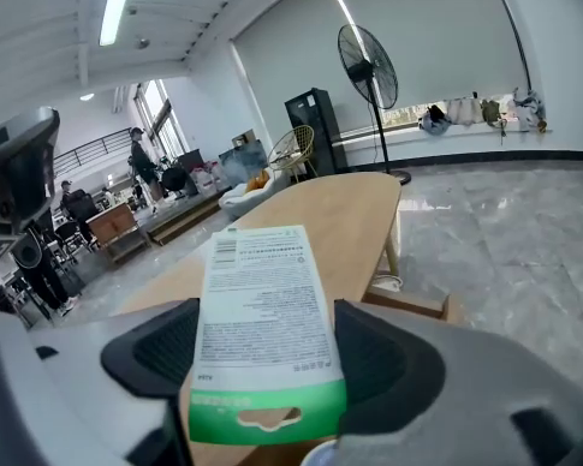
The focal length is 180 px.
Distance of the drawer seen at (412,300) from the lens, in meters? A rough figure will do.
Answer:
0.25 m
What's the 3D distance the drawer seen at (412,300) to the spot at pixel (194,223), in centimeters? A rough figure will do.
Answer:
264 cm
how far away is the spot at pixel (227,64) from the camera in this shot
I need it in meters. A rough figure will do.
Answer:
1.99 m
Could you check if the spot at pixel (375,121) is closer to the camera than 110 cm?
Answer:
No
